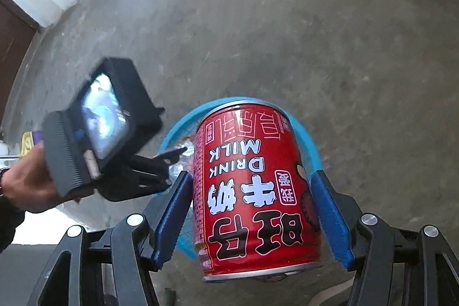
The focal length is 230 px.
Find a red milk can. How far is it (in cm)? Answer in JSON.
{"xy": [254, 193], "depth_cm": 9.2}
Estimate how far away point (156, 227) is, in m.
0.073
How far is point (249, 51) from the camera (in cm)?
55.2
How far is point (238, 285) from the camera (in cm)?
37.8
